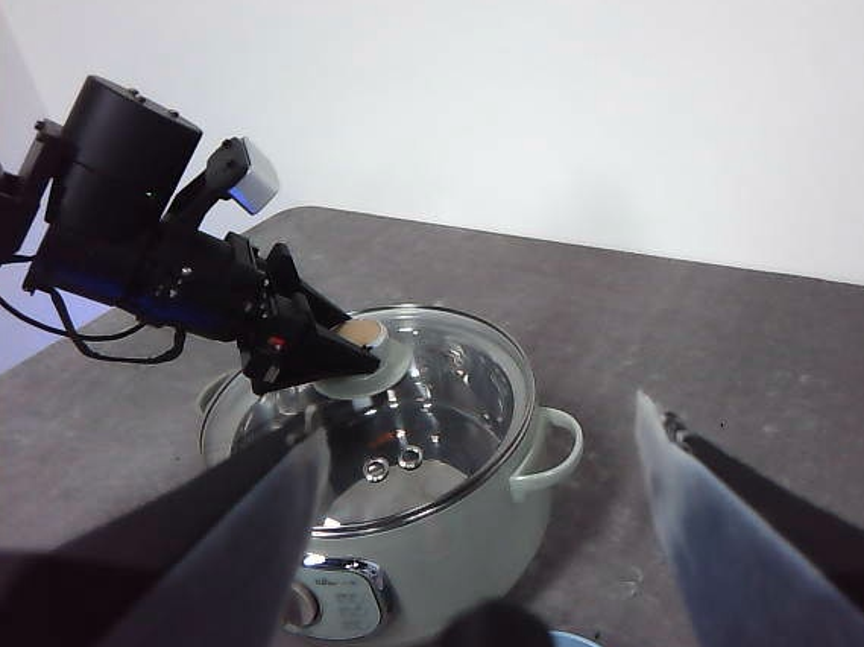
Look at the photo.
the 3d offset from hand to the steamer at x=460, y=541 in hand frame
Answer in inches. No need to be exact. Just the number. Use signs: + is right and up and forward.
Answer: [-1, -9, 9]
How far forward along the tool axis does the lid at x=445, y=389 sit relative to the gripper's fingertips? Answer in inches. No need to be exact. Just the number.
Answer: 15
Is the lid at x=445, y=389 on the gripper's right or left side?
Answer: left
